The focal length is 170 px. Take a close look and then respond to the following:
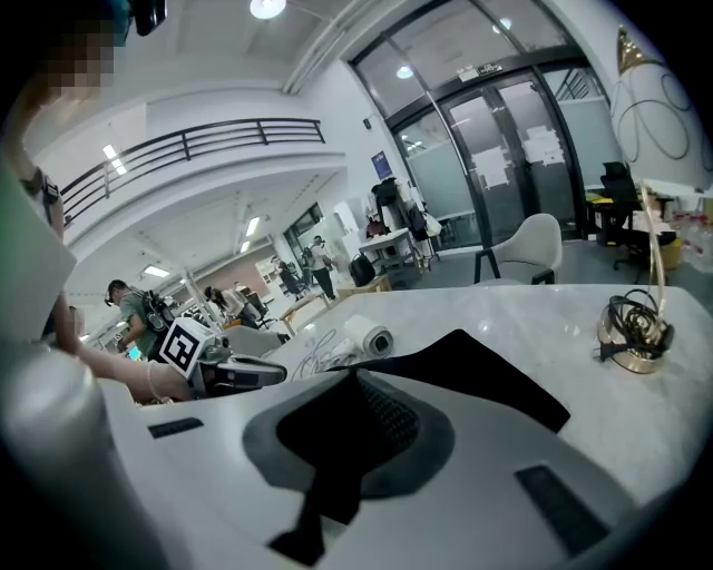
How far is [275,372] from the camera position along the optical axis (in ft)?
0.753

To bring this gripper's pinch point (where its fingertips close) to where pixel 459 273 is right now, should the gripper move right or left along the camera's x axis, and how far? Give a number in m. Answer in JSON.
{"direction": "right", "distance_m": 1.401}

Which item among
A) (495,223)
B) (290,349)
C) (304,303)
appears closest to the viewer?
(290,349)

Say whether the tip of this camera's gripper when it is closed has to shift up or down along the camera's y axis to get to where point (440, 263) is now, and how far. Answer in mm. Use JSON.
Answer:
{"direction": "up", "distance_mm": 505}

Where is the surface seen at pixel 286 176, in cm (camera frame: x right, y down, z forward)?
(-115.6, -191.0, 240.0)

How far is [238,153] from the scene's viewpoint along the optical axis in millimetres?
1689

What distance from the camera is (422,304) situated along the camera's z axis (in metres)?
0.464

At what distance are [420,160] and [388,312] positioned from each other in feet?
10.136

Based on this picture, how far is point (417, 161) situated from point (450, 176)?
63.7 centimetres

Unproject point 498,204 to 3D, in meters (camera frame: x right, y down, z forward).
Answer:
(2.145, -1.293, 1.921)

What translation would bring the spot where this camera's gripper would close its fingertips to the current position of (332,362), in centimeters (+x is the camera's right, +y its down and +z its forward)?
(-4.5, 11.0, 25.3)

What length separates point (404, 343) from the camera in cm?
35.7

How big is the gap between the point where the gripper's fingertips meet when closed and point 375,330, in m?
0.233

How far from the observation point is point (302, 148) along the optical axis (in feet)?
7.573

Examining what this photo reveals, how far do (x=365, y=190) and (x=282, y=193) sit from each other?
78.25 inches

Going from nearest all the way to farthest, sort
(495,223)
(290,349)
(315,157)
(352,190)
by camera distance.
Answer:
1. (290,349)
2. (495,223)
3. (315,157)
4. (352,190)

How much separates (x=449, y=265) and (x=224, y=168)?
11.694 feet

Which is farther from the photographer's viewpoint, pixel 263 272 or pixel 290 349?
pixel 263 272

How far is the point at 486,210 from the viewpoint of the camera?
6.889 ft

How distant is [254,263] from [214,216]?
2.010 meters

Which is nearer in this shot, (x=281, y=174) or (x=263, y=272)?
(x=281, y=174)

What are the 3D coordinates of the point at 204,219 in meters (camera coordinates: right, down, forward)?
(-2.929, -1.362, 2.467)

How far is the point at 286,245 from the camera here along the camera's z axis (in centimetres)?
473.1

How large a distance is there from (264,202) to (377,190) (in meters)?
2.637

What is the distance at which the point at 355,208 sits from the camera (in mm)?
3223

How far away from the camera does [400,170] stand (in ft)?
7.834
